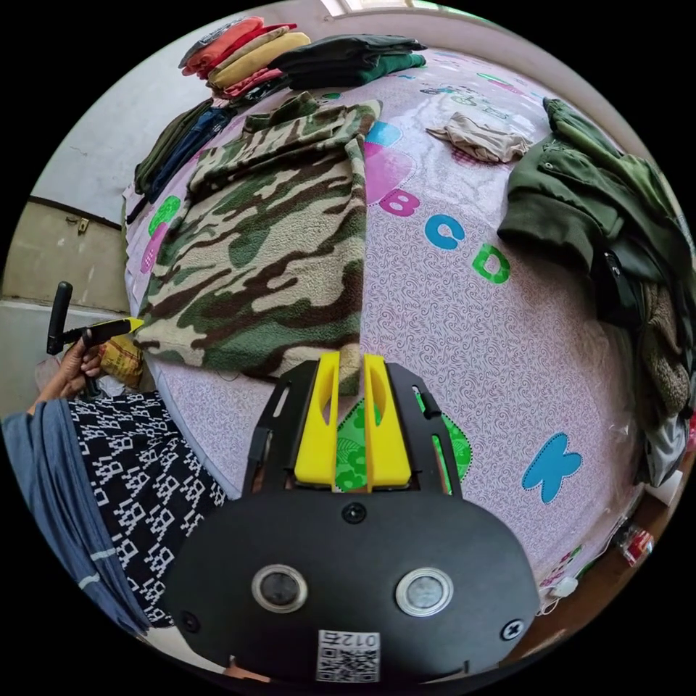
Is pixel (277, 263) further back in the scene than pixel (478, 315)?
Yes.
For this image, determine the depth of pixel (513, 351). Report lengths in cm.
18.4
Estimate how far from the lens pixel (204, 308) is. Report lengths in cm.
26.4
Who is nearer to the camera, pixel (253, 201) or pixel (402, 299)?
pixel (402, 299)
